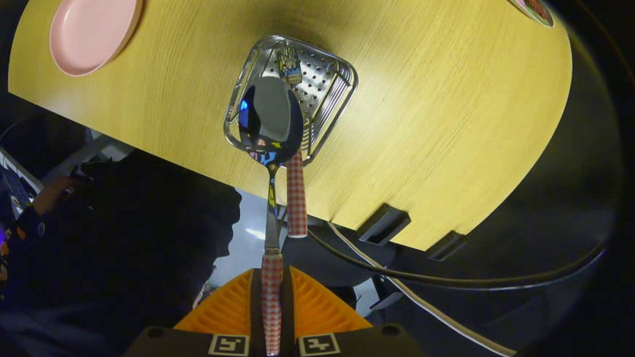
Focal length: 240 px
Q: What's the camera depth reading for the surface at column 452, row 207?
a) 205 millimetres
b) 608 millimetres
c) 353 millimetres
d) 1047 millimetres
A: c)
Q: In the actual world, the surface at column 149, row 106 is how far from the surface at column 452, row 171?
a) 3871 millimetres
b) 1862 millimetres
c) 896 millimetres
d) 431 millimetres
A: d)
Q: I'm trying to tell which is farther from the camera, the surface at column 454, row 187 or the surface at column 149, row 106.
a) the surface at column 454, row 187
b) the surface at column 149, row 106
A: a)
